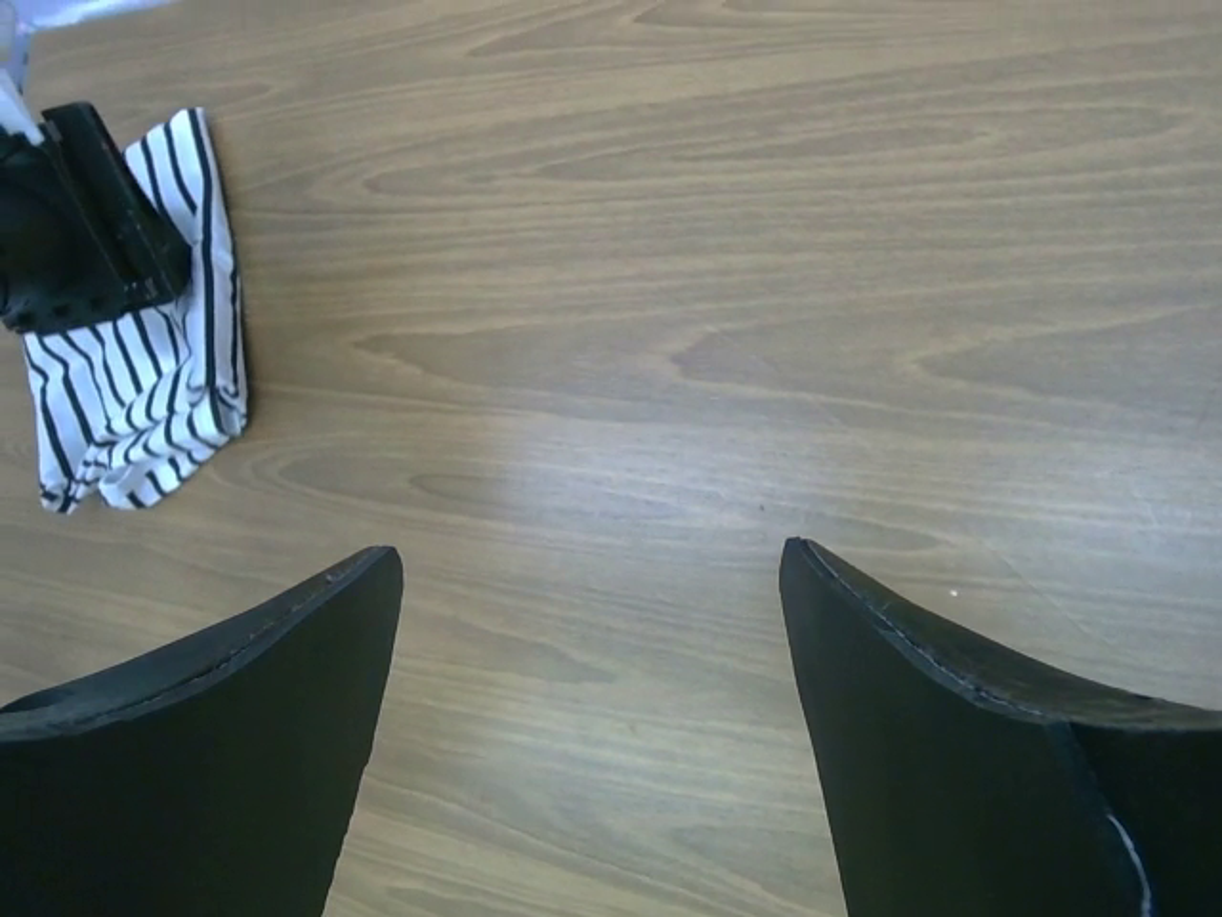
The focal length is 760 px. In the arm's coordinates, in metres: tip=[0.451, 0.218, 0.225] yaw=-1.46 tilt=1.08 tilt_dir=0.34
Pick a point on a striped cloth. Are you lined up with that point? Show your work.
Striped cloth: at (138, 392)
Where the gripper would land if lowered vertically: (777, 573)
Offset right in the image ≈ -0.388 m
Offset up in the image ≈ 0.116 m
Image right, in the arm's axes = (cos(yaw), sin(yaw)) = (cos(-1.46), sin(-1.46)) = (0.111, -0.994)
Image up, in the arm's axes = (-sin(yaw), cos(yaw)) = (0.994, 0.111)
Move = offset right · image right + offset up · image up = -0.388 · (0.111, -0.994) + 0.116 · (0.994, 0.111) = (0.072, 0.399) m
Goal = tip + move = (0.451, 0.218) + (0.072, 0.399) = (0.523, 0.617) m
Length of the move = √(0.072² + 0.399²) = 0.405 m
Lined up (within 0.02 m)? 0.405 ≥ 0.02, so no
